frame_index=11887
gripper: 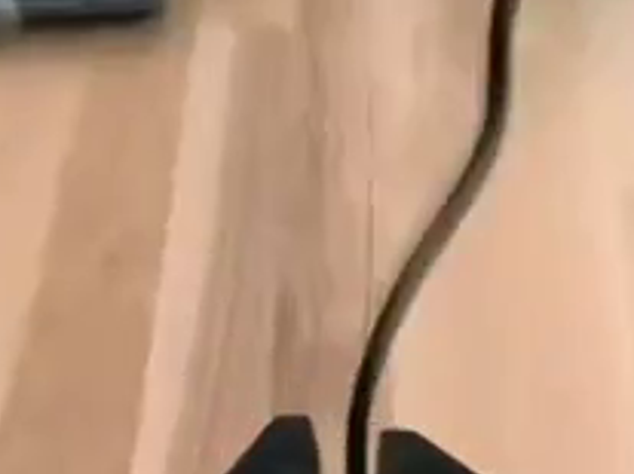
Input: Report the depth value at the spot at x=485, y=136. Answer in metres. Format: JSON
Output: {"estimate_m": 0.425}
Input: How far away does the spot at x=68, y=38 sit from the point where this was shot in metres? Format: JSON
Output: {"estimate_m": 0.432}
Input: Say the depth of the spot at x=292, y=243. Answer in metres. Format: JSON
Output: {"estimate_m": 0.381}
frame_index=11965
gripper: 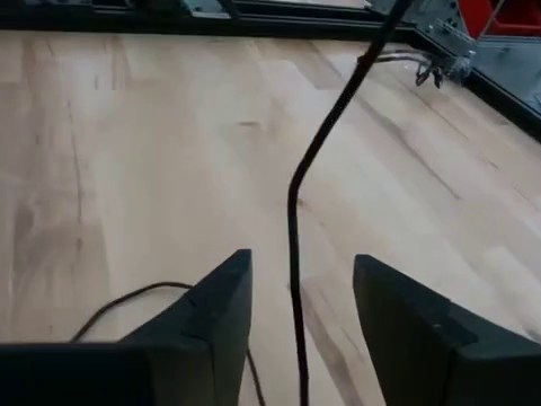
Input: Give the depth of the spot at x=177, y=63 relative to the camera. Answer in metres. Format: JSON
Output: {"estimate_m": 0.358}
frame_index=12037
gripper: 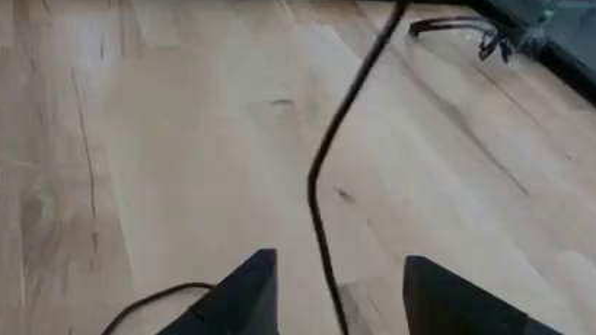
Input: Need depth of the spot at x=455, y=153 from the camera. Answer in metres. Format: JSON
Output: {"estimate_m": 0.347}
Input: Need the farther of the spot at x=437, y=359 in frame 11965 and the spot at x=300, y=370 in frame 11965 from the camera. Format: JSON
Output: {"estimate": "spot at x=300, y=370 in frame 11965"}
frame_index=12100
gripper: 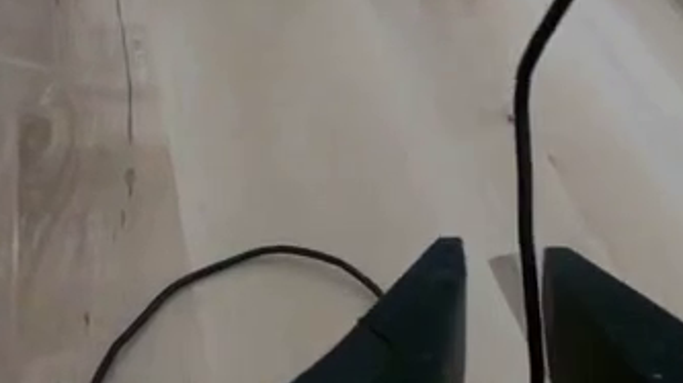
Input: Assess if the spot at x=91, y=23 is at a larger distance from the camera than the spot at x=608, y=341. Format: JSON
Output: {"estimate": true}
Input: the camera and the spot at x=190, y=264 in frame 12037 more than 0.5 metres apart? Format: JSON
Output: {"estimate": false}
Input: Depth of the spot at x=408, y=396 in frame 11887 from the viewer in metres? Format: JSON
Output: {"estimate_m": 0.348}
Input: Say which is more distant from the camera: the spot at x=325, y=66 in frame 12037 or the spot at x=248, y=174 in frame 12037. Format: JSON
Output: {"estimate": "spot at x=325, y=66 in frame 12037"}
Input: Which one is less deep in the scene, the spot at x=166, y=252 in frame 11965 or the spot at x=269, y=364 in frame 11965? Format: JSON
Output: {"estimate": "spot at x=269, y=364 in frame 11965"}
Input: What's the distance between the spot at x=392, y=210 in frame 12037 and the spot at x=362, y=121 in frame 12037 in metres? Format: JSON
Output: {"estimate_m": 0.087}
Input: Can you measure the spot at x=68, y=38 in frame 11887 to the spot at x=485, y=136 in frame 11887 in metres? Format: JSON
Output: {"estimate_m": 0.184}
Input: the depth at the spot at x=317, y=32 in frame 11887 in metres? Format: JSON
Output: {"estimate_m": 0.450}
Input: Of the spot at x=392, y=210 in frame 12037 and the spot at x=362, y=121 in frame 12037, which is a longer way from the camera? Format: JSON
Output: {"estimate": "spot at x=362, y=121 in frame 12037"}
